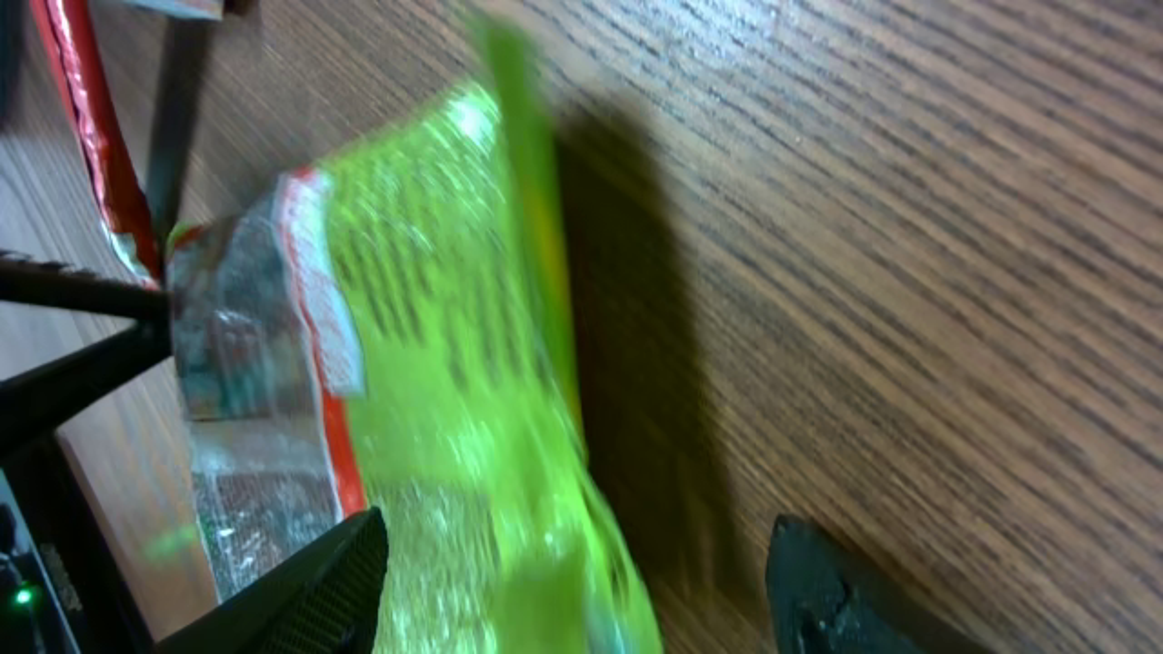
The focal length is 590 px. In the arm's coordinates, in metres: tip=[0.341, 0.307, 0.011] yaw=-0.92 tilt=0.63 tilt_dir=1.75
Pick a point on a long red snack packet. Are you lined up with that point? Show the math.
Long red snack packet: pixel (128, 235)
Where the gripper would land, going straight down: (599, 522)
Error right in the image: about -0.204 m
Error up in the image: about 0.047 m
Image right, in the arm's axes = (cos(yaw), sin(yaw)) = (cos(-0.92), sin(-0.92)) = (0.606, -0.796)
Image up, in the arm's axes = (-sin(yaw), cos(yaw)) = (0.796, 0.606)
Move = error right * image right + error up * image up = -0.204 * (0.606, -0.796) + 0.047 * (0.796, 0.606) = (-0.086, 0.191) m
Target = tip + move = (0.341, 0.307) + (-0.086, 0.191) = (0.255, 0.498) m
Length of the move = sqrt((-0.086)^2 + 0.191^2) = 0.209 m
Lined up (within 0.02 m)? 0.209 >= 0.02, so no
